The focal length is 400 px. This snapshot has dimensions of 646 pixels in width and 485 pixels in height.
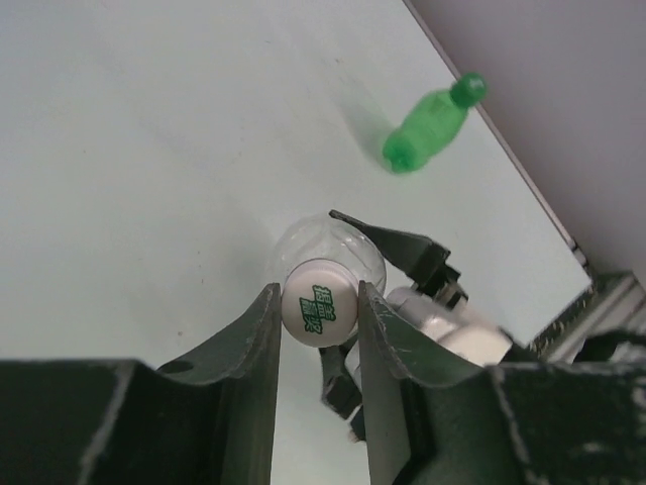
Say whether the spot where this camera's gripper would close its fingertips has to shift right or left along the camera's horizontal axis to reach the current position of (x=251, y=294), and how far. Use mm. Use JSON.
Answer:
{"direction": "left", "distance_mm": 79}

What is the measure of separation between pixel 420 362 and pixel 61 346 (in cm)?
39.8

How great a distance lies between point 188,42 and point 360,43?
0.788 feet

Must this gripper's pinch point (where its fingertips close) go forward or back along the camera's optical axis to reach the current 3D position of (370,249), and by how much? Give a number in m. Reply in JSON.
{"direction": "forward", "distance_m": 0.080}

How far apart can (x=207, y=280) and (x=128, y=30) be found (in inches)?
12.37

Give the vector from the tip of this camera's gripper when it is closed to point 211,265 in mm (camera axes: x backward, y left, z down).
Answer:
(-273, 122, 4)

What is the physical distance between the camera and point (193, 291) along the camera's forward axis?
1.345 feet

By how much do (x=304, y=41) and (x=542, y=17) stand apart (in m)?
0.331

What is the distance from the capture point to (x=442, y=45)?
2.191 feet

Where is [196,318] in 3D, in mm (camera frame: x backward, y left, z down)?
(-404, 134, 75)

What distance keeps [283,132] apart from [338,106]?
0.091 metres

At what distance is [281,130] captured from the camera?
19.32 inches

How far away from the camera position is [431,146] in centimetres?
46.5

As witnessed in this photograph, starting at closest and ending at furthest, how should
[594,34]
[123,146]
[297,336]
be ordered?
[297,336]
[123,146]
[594,34]

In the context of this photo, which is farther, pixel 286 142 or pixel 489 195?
pixel 489 195

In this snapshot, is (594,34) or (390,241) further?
(594,34)

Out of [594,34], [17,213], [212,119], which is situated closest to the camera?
[17,213]

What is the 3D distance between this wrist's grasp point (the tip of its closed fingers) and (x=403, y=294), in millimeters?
32

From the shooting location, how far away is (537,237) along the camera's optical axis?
1.888 ft

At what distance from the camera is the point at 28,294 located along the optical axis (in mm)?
364

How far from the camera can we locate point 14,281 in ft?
1.193

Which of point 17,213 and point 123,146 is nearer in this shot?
point 17,213

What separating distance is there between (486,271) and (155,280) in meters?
0.410

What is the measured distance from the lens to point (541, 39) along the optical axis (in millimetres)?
553

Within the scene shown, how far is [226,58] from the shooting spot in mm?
494

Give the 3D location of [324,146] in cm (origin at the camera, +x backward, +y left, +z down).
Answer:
(-50.4, 0.3, -12.7)

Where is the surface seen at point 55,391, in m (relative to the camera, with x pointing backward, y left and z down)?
(-0.034, 0.024, 0.013)
